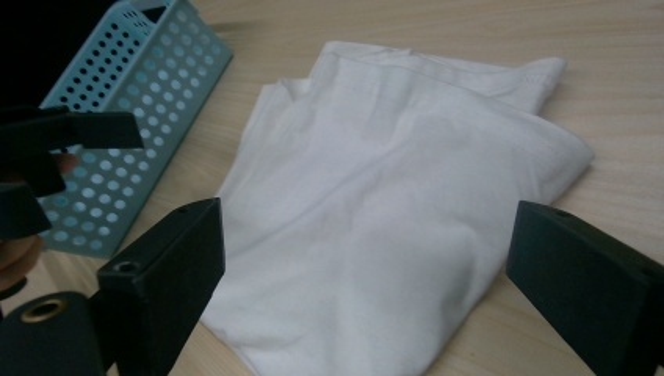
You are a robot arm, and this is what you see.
Need depth of pixel (436,102) from the camera.
The camera is 191 mm from pixel (436,102).
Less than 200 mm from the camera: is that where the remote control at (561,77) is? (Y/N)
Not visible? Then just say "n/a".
n/a
290 mm: is the cloth at (392,180) farther than that from the camera? (Y/N)
Not visible? Then just say "n/a".
N
Point to the perforated blue basket, then give the depth in millimeters. Not visible? Then just say "n/a".
(132,94), 325 mm
